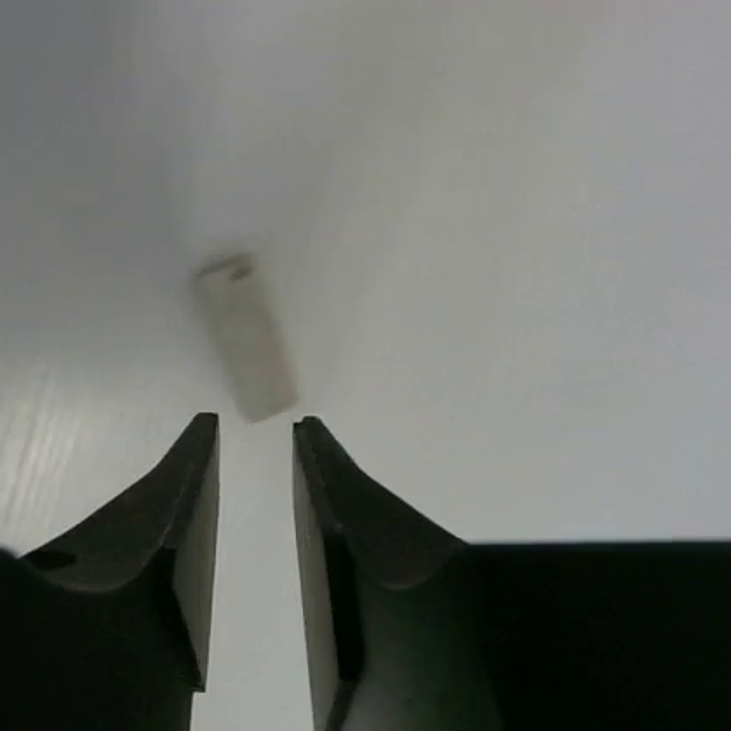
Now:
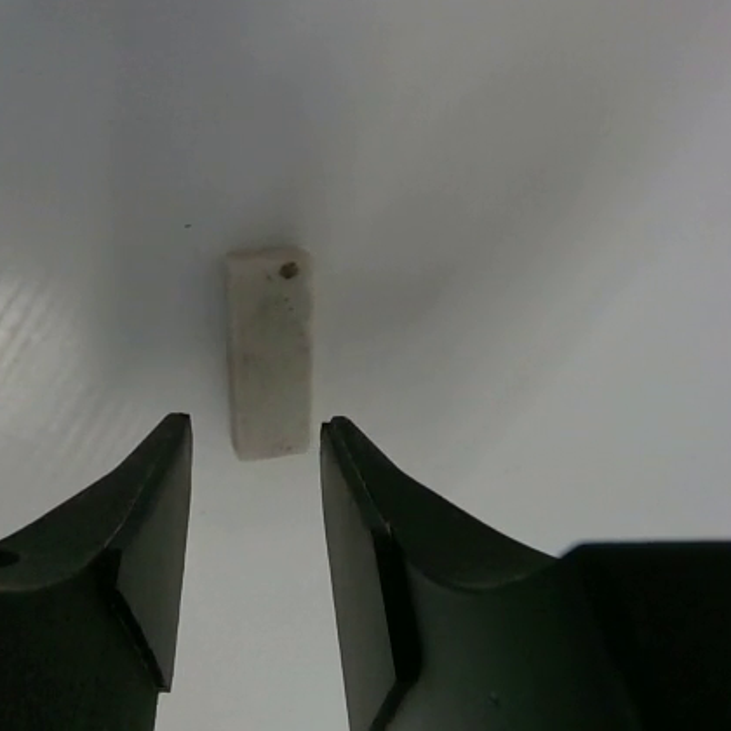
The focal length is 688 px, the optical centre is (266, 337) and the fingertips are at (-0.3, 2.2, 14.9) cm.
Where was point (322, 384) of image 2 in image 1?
[295, 352]
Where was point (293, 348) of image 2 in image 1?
[262, 330]
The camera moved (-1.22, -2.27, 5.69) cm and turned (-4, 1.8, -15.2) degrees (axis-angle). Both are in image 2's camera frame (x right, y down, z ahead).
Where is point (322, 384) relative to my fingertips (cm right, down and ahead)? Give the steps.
Match in image 1: (295, 352)
Lens distortion: small
Without the rotation = (295, 352) rotated by (4, -1.8, 15.2) degrees = (275, 309)
Parallax in y = 309 - 384 = -75 px
Pixels from centre = 309 - 337 = -28 px
Depth = (focal length * move down - pixels from centre * move ahead) / parallax = (688 * (-2.27) - (-28) * 5.69) / (-75) = (-1561.76 - (-159.32)) / (-75) = -1402.44 / (-75) = 18.7 cm
Right of the camera = (x - centre x) * depth / focal length = (322 - 266) * 18.7 / 688 = 1.5 cm
Down from the camera = (y - centre y) * depth / focal length = (384 - 337) * 18.7 / 688 = 1.3 cm
From the fingertips = (right, down, depth) - fingertips = (1.5, 1.3, 18.7) - (-0.3, 2.2, 14.9) = (1.8, -0.9, 3.8) cm
Would closing now pinch that exact spot? no
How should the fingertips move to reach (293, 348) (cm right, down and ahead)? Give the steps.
Match in image 1: (262, 330)
Lens distortion: small
Without the rotation = (262, 330) rotated by (4, -1.8, 15.2) degrees = (249, 279)
Parallax in y = 279 - 348 = -69 px
Pixels from centre = 279 - 337 = -58 px
Depth = (focal length * move down - pixels from centre * move ahead) / parallax = (688 * (-2.27) - (-58) * 5.69) / (-69) = (-1561.76 - (-330.02)) / (-69) = -1231.74 / (-69) = 17.9 cm
Right of the camera = (x - centre x) * depth / focal length = (293 - 266) * 17.9 / 688 = 0.7 cm
Down from the camera = (y - centre y) * depth / focal length = (348 - 337) * 17.9 / 688 = 0.3 cm
From the fingertips = (right, down, depth) - fingertips = (0.7, 0.3, 17.9) - (-0.3, 2.2, 14.9) = (1.0, -1.9, 3.0) cm
Would closing now pinch that exact spot? no
